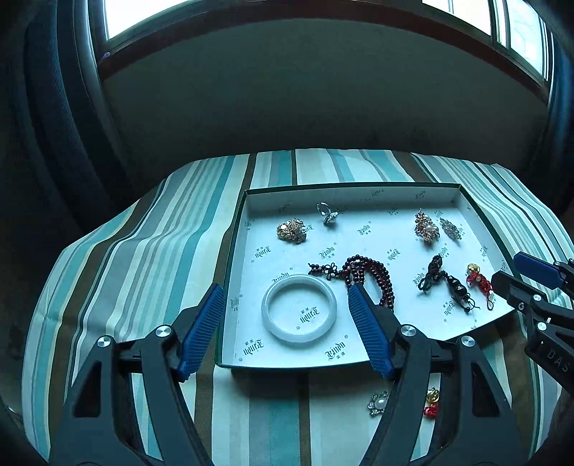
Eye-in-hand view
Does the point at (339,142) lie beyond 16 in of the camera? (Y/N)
Y.
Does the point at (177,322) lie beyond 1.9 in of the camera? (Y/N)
Y.
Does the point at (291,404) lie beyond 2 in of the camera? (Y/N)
Y.
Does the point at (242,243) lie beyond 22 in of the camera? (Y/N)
N.
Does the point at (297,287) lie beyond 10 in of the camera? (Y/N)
N.
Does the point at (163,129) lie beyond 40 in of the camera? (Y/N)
N.
